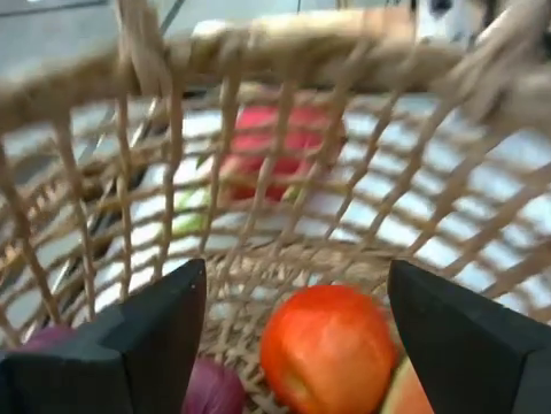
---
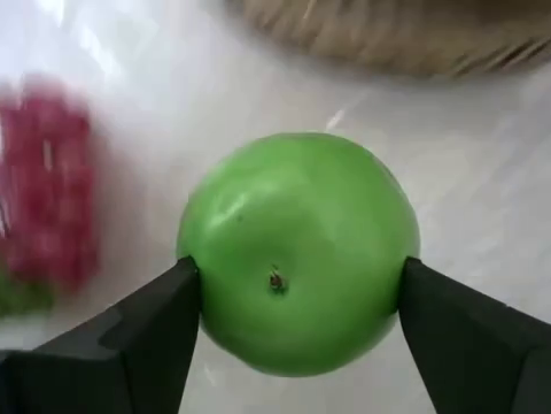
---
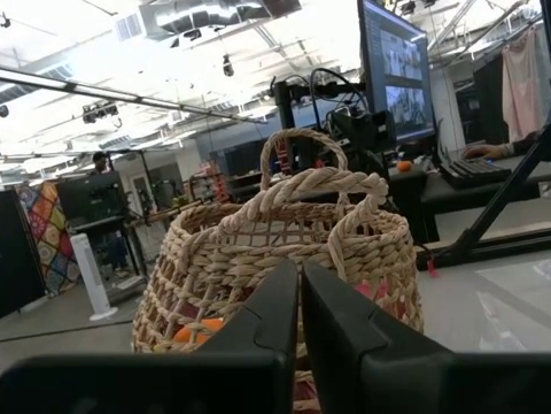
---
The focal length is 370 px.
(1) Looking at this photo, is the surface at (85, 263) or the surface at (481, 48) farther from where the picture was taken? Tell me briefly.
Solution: The surface at (481, 48) is farther.
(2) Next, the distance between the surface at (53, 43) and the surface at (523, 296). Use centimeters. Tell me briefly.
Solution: I get 446.8 cm.
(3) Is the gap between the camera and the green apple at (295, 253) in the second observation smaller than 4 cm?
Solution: No
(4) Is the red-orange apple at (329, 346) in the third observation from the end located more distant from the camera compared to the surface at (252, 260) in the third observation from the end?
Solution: No
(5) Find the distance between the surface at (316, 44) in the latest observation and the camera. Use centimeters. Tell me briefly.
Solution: Looks like 491.7 cm.
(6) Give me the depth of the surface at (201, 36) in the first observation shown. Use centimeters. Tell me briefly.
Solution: About 12.4 cm.
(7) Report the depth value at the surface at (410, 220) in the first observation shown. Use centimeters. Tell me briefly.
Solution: Estimated at 21.1 cm.
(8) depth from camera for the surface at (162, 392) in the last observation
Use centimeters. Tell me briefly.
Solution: Somewhere near 3.6 cm.
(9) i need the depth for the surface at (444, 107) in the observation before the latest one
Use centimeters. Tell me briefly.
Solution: Estimated at 23.7 cm.
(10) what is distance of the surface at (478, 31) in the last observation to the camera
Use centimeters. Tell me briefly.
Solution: Approximately 451.1 cm.
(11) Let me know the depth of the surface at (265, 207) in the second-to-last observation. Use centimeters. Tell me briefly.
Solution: 9.4 cm.
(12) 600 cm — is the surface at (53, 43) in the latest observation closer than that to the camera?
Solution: Yes
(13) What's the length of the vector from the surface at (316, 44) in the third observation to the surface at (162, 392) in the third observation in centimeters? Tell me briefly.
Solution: Best guess: 536.4 cm.
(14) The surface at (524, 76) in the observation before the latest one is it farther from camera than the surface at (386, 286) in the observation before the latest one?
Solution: Yes
